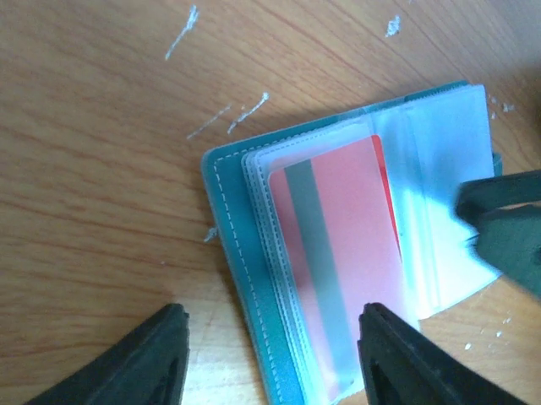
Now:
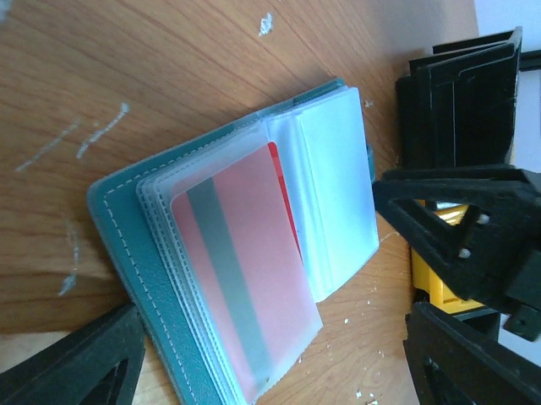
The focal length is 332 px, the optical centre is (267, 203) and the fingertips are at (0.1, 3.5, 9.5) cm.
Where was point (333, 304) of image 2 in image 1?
[451, 321]
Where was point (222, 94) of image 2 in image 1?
[347, 89]
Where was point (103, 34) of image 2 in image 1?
[254, 37]
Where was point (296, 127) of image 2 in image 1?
[405, 123]
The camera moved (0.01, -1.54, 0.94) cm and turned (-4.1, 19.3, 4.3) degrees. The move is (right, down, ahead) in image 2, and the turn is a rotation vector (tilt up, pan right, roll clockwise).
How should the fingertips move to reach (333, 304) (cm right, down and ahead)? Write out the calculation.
In image 1: (451, 321)
Lens distortion: small
Corrected for the turn = (451, 321) rotated by (4.1, -19.3, -4.3) degrees = (328, 275)
Shift in y = 275 - 304 = -29 px
Pixels from centre = 275 - 203 = 72 px
Depth = (focal length * move down - pixels from centre * move ahead) / shift = (332 * (-1.54) - 72 * 0.94) / (-29) = (-511.28 - 67.68) / (-29) = -578.96 / (-29) = 20.0 cm
Right of the camera = (x - centre x) * depth / focal length = (333 - 267) * 20.0 / 332 = 4.0 cm
Down from the camera = (y - centre y) * depth / focal length = (304 - 203) * 20.0 / 332 = 6.1 cm
Offset = (right, down, depth) - fingertips = (4.0, 6.1, 20.0) - (0.1, 3.5, 9.5) = (3.9, 2.6, 10.5) cm
Between the fingers? no
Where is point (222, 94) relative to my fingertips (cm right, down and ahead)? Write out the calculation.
In image 1: (347, 89)
Lens distortion: small
Corrected for the turn = (347, 89) rotated by (4.1, -19.3, -4.3) degrees = (225, 63)
Shift in y = 63 - 94 = -31 px
Pixels from centre = 63 - 203 = -140 px
Depth = (focal length * move down - pixels from centre * move ahead) / shift = (332 * (-1.54) - (-140) * 0.94) / (-31) = (-511.28 - (-131.6)) / (-31) = -379.68 / (-31) = 12.2 cm
Right of the camera = (x - centre x) * depth / focal length = (222 - 267) * 12.2 / 332 = -1.7 cm
Down from the camera = (y - centre y) * depth / focal length = (94 - 203) * 12.2 / 332 = -4.0 cm
Offset = (right, down, depth) - fingertips = (-1.7, -4.0, 12.2) - (0.1, 3.5, 9.5) = (-1.8, -7.5, 2.7) cm
Between the fingers? no
